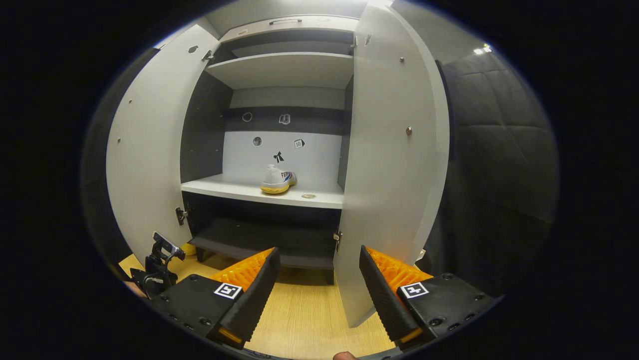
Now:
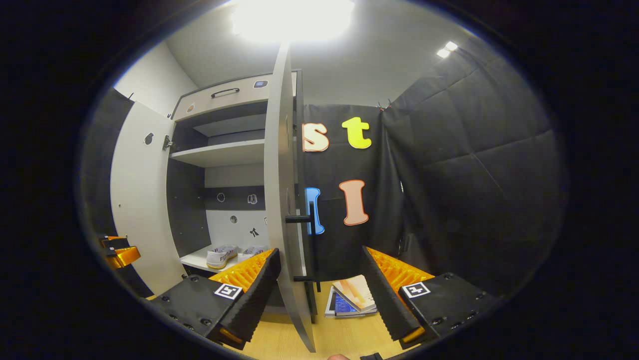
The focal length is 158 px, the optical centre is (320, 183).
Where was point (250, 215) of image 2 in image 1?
[278, 137]
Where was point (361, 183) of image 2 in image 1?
hidden
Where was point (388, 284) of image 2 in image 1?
on the gripper
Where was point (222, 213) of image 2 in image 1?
[244, 135]
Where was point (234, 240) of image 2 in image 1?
[252, 166]
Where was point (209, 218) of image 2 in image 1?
[227, 141]
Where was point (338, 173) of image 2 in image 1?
hidden
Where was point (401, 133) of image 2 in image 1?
hidden
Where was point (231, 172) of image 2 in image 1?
[266, 92]
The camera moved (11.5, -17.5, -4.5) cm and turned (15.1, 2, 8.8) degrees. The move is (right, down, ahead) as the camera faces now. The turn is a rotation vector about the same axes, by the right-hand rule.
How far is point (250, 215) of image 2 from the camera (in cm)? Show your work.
In image 1: (278, 137)
Lens distortion: too large to triangulate
Depth ≈ 63.5 cm
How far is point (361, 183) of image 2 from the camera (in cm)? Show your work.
In image 1: hidden, so can't triangulate
Depth ≈ 101.2 cm
